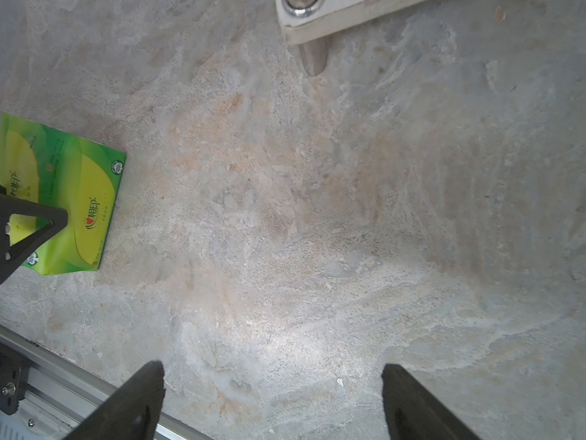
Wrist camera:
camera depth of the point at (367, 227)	9 inches
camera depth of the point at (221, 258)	10 inches
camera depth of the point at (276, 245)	9 inches
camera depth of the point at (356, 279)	9 inches
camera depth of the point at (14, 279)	12 inches
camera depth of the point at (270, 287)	9 inches
